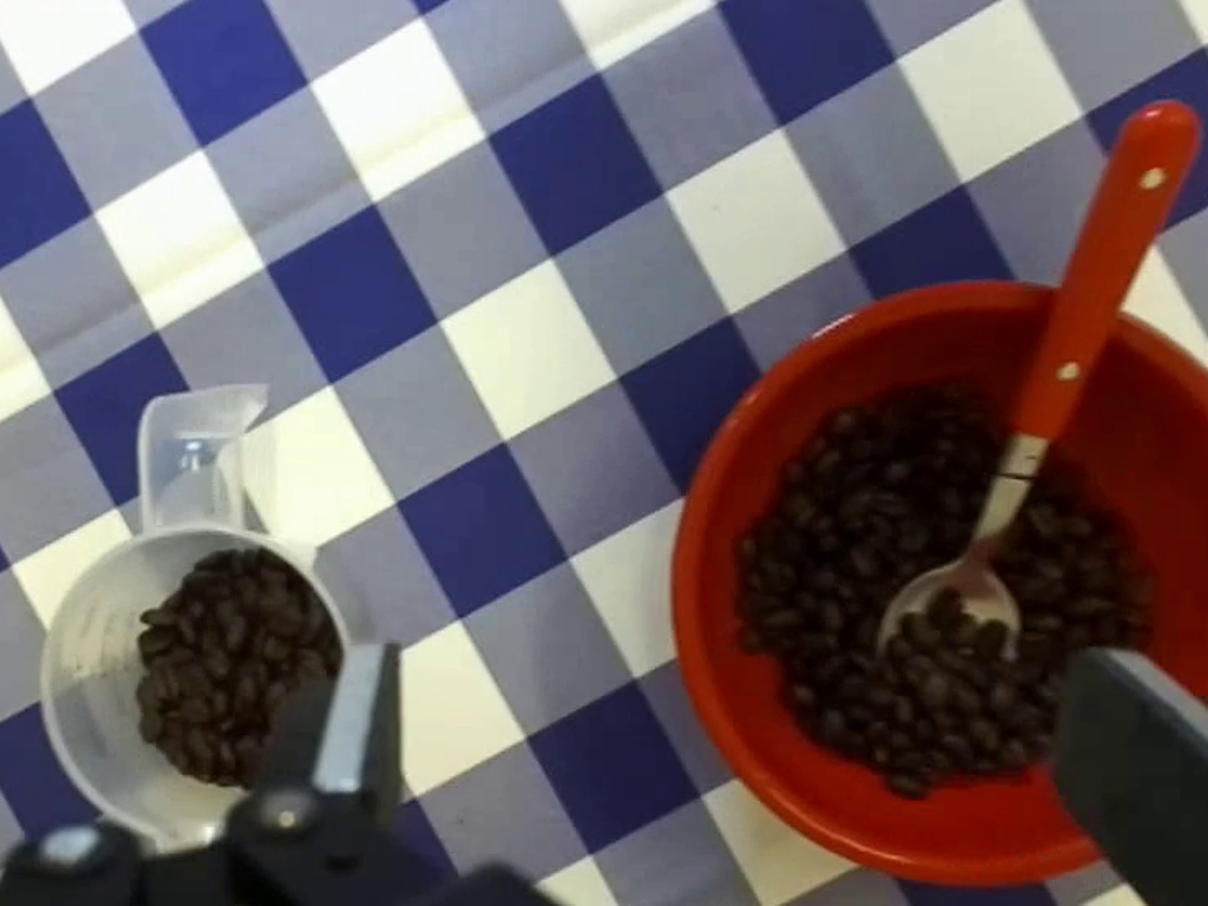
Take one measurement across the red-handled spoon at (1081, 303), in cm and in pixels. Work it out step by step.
Physical size ≈ 14.7 cm
Endpoints: (959, 610), (1162, 102)
Apparent size = √((1162 − 959)² + (610 − 102)²) = 547 px
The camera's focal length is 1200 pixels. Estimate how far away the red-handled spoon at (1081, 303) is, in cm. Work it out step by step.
Depth = focal length × physical size / apparent size = 1200 × 14.7 / 547 = 32.2 cm
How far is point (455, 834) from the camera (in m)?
0.392
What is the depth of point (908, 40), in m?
0.368
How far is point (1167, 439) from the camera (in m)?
0.331
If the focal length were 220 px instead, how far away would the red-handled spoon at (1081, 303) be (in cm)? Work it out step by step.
Depth = focal length × physical size / apparent size = 220 × 14.7 / 547 = 5.9 cm
